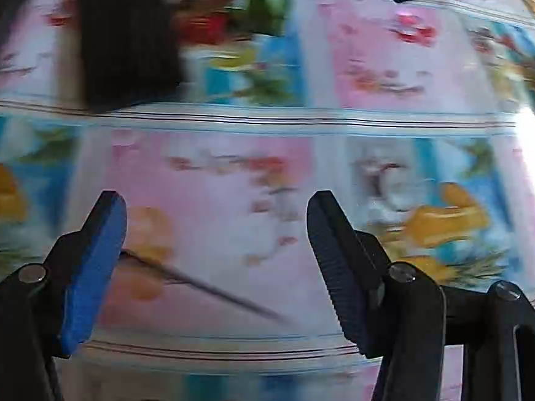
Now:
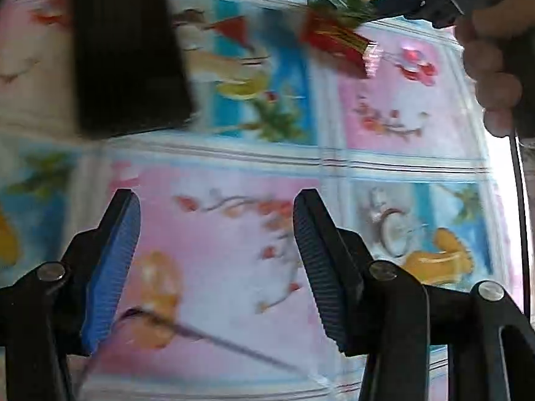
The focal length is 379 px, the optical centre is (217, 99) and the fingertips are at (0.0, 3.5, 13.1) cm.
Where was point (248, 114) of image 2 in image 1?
[239, 83]
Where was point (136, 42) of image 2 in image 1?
[134, 32]
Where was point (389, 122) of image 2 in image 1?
[385, 82]
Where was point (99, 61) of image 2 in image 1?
[102, 50]
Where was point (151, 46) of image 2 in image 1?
[147, 35]
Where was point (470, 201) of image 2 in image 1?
[481, 156]
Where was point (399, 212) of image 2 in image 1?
[399, 167]
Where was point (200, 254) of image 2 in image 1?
[191, 208]
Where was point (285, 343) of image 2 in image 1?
[278, 297]
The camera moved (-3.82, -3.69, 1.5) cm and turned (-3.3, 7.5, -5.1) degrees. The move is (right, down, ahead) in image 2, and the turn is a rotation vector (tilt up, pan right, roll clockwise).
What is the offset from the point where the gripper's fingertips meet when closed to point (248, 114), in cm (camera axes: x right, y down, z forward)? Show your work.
Match in image 1: (239, 83)
Lens distortion: small
With the camera's turn undone = (239, 83) rotated by (3.3, -7.5, 5.1) degrees = (192, 61)
Shift in x = 192 − 248 = -56 px
Pixels from centre = 192 − 217 = -25 px
Depth = (focal length × move right − pixels from centre × move ahead) / shift = (379 × (-3.82) − (-25) × 1.5) / (-56) = (-1447.78 − (-37.5)) / (-56) = -1410.28 / (-56) = 25.2 cm
Right of the camera = (x − centre x) × depth / focal length = (248 − 217) × 25.2 / 379 = 2.1 cm
Down from the camera = (y − centre y) × depth / focal length = (114 − 99) × 25.2 / 379 = 1.0 cm
From the fingertips = (right, down, depth) − fingertips = (2.1, 1.0, 25.2) − (0.0, 3.5, 13.1) = (2.1, -2.5, 12.1) cm
Would the fingertips close on that exact spot? no
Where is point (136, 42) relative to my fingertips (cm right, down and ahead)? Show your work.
Match in image 1: (134, 32)
Lens distortion: small
With the camera's turn undone = (134, 32) rotated by (3.3, -7.5, 5.1) degrees = (87, -4)
Shift in x = 87 − 136 = -49 px
Pixels from centre = 87 − 217 = -130 px
Depth = (focal length × move right − pixels from centre × move ahead) / shift = (379 × (-3.82) − (-130) × 1.5) / (-49) = (-1447.78 − (-195)) / (-49) = -1252.78 / (-49) = 25.6 cm
Right of the camera ≈ -5.6 cm
Down from the camera ≈ -4.0 cm
From the fingertips = (right, down, depth) − fingertips = (-5.6, -4.0, 25.6) − (0.0, 3.5, 13.1) = (-5.6, -7.5, 12.5) cm
Would the fingertips close on that exact spot? no
